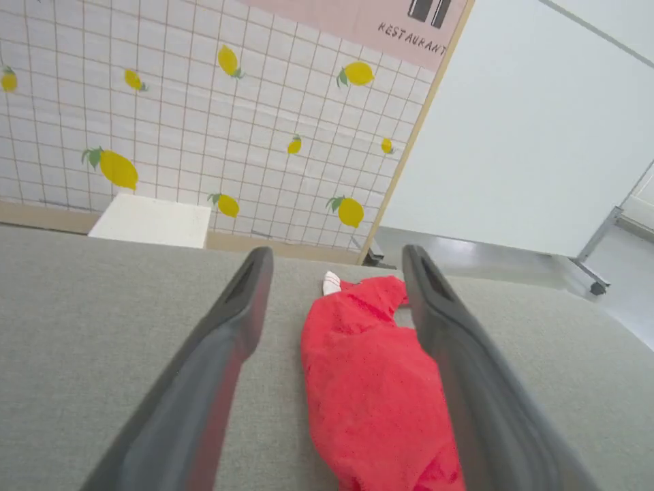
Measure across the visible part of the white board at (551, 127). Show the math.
Physical size ≈ 78.1 cm
Endpoints: (501, 244), (593, 32)
Size in pixels = √((593 - 501)² + (244 - 32)²) = 231 px
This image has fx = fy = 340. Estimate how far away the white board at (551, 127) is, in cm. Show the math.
Distance from the camera = focal length · physical size / size in pixels = 340 · 78.1 / 231 = 115.0 cm
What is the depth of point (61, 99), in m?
0.681
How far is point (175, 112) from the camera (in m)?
0.737
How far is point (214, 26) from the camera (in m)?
0.663
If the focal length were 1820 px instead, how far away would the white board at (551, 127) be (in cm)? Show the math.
Distance from the camera = focal length · physical size / size in pixels = 1820 · 78.1 / 231 = 615.3 cm
